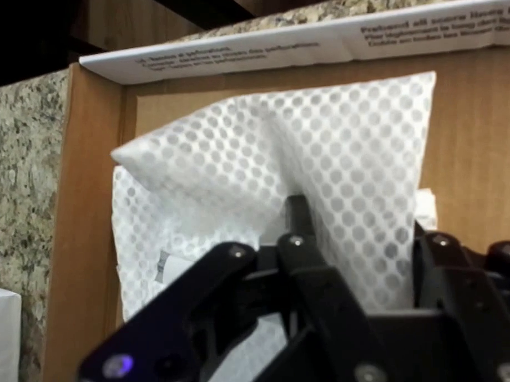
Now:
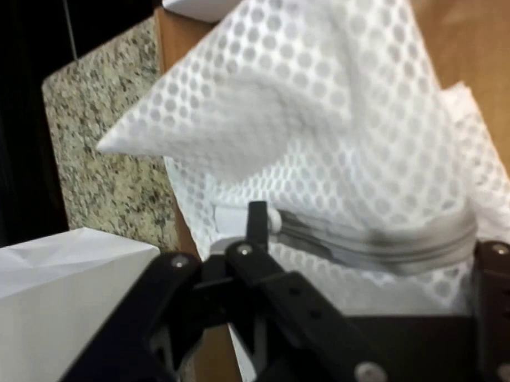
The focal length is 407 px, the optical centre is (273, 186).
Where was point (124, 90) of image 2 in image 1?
[17, 132]
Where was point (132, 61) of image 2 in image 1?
[32, 107]
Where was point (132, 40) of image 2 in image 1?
[36, 88]
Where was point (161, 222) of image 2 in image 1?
[29, 268]
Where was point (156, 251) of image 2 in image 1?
[17, 299]
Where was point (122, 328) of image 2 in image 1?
on the gripper
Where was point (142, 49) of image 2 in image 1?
[44, 97]
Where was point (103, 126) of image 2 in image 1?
out of view
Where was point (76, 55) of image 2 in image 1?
out of view
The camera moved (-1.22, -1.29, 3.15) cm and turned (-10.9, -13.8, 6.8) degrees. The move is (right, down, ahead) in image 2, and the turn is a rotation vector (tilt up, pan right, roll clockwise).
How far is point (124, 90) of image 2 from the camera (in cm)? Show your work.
Same point in image 1: (17, 132)
Lens distortion: small
With the camera's turn undone = (17, 132) rotated by (10.9, 13.8, -6.8) degrees = (123, 84)
Shift in y = 84 - 90 = -6 px, too small to triangulate
Depth ~ 33.7 cm
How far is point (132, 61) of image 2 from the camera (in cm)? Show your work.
Same point in image 1: (32, 107)
Lens distortion: small
With the camera's turn undone = (32, 107) rotated by (10.9, 13.8, -6.8) degrees = (131, 58)
Shift in y = 58 - 61 = -3 px, too small to triangulate
Depth ~ 32.2 cm
